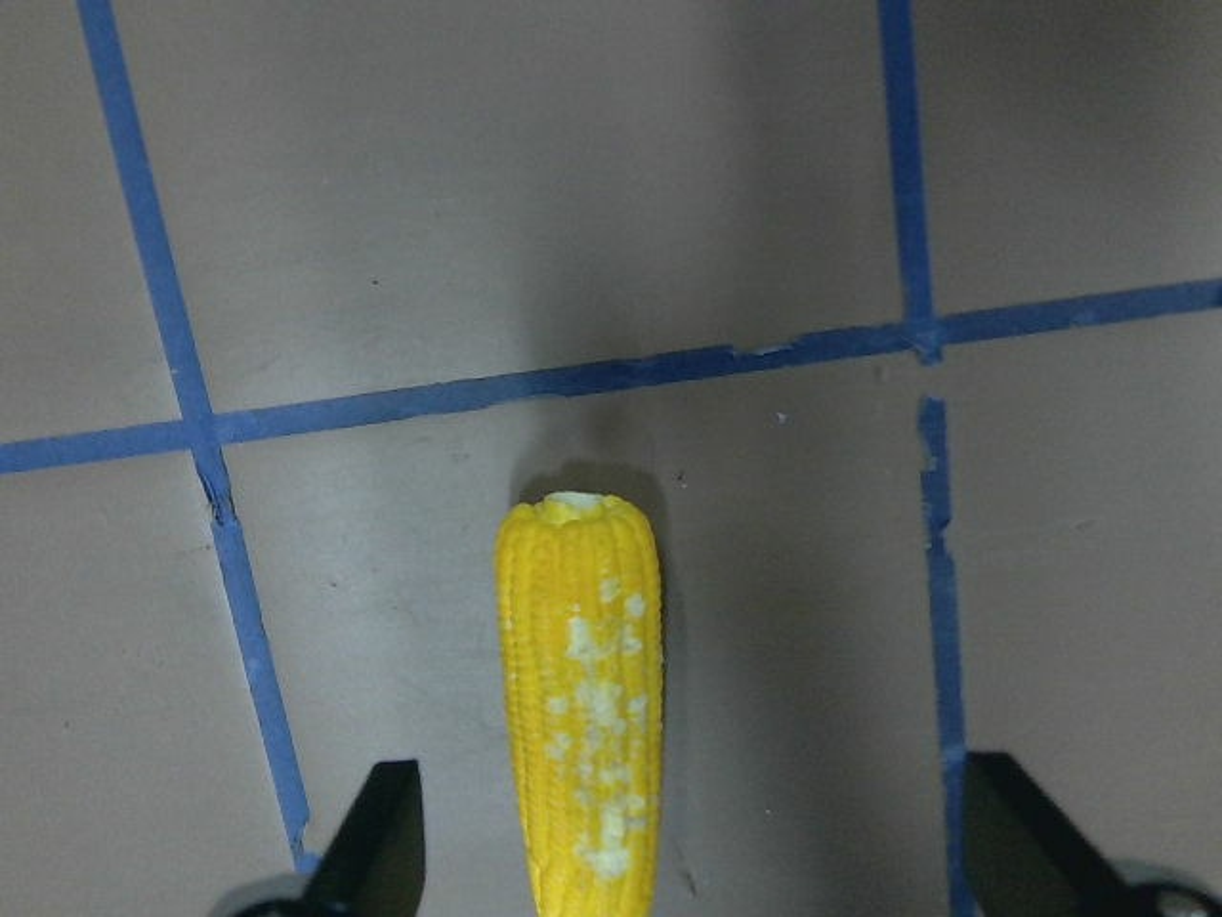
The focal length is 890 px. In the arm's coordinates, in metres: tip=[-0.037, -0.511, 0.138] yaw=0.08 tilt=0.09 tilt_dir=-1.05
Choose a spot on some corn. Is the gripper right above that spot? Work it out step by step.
Corn: at (579, 583)
Going straight down, the gripper lands at: (646, 587)
Gap right in the picture ≈ -0.020 m
Gap up in the picture ≈ 0.004 m
Picture right, in the arm's axes = (cos(yaw), sin(yaw)) = (cos(0.08), sin(0.08)) = (0.997, 0.080)
Picture up, in the arm's axes = (-sin(yaw), cos(yaw)) = (-0.080, 0.997)
Move = gap right × picture right + gap up × picture up = -0.020 × (0.997, 0.080) + 0.004 × (-0.080, 0.997) = (-0.020, 0.002) m
Target = tip + move = (-0.037, -0.511) + (-0.020, 0.002) = (-0.057, -0.509) m
Distance to move = √((-0.020)² + 0.002²) = 0.02010 m
Lined up (within 0.02 m)? 0.02010 ≥ 0.02, so no
